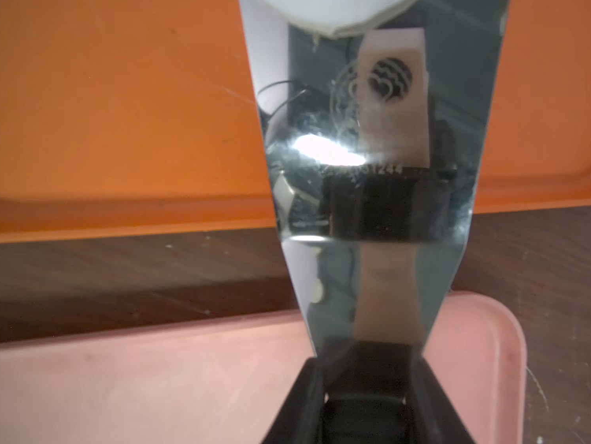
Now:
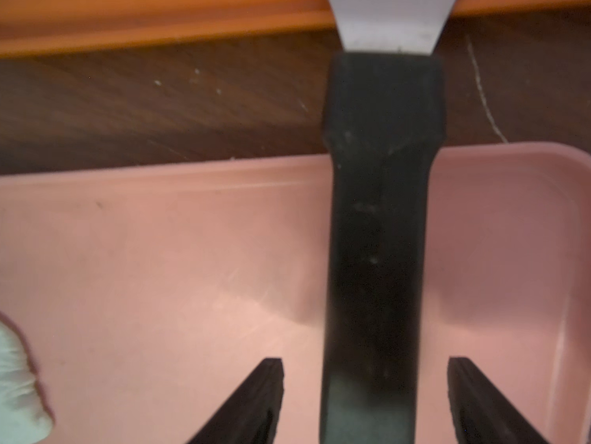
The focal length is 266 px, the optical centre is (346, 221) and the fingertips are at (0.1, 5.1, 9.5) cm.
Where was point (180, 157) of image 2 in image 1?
[184, 307]
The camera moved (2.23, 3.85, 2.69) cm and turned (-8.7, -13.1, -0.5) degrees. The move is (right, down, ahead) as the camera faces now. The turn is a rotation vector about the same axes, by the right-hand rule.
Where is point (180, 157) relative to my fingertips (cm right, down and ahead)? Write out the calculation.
Same point in image 1: (184, 307)
Lens distortion: small, but non-square pixels can throw off triangulation
Depth by eye ≈ 10.3 cm
Right of the camera ≈ -6.5 cm
Down from the camera ≈ -2.3 cm
Offset = (right, down, depth) - fingertips = (-6.5, -2.3, 10.3) - (0.1, 5.1, 9.5) = (-6.6, -7.4, 0.8) cm
Is that point where the fingertips would close? no
